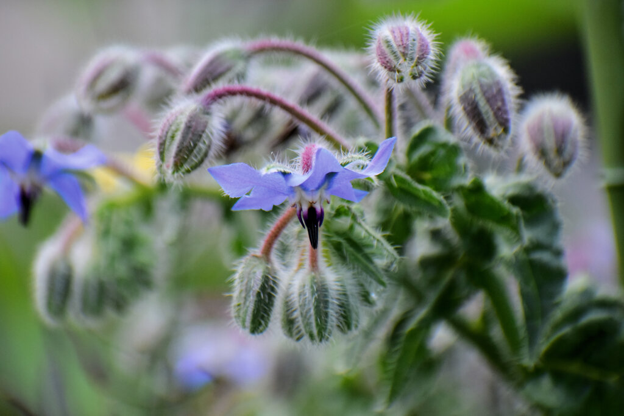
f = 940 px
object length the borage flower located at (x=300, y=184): 2.3 cm.
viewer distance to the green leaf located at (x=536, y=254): 15.0 cm.
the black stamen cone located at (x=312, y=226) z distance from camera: 13.8 cm.
